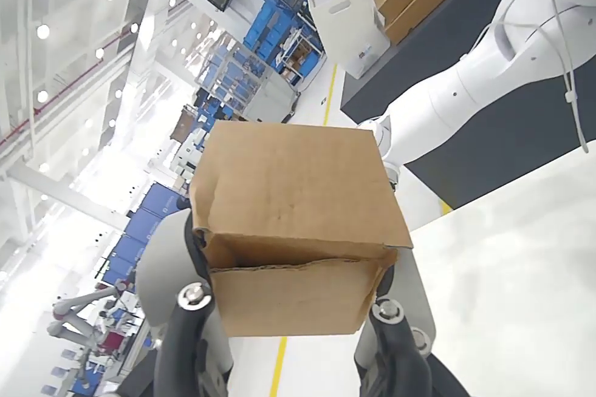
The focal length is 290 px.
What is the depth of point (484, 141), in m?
1.14
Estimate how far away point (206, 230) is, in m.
0.10
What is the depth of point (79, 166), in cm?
731.4
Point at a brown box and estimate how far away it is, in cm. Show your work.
Pixel: (299, 222)
Edge pixels: (194, 229), (405, 225)
Size in pixels = sqrt((405 - 194)^2 + (229 - 225)^2) = 211 px
True size: about 7.5 cm
Depth = focal length * true size / size in pixels = 290 * 7.5 / 211 = 10.3 cm
